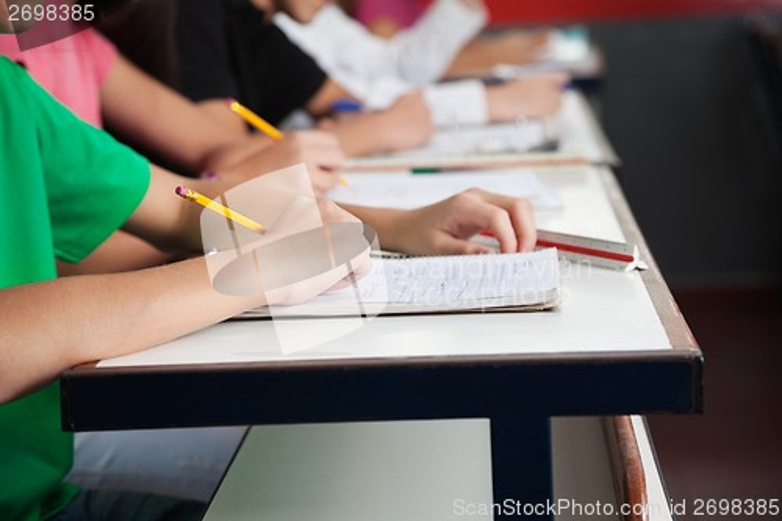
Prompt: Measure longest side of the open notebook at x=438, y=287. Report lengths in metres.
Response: 0.25m

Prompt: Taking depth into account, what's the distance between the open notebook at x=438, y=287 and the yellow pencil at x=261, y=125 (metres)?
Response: 0.49m

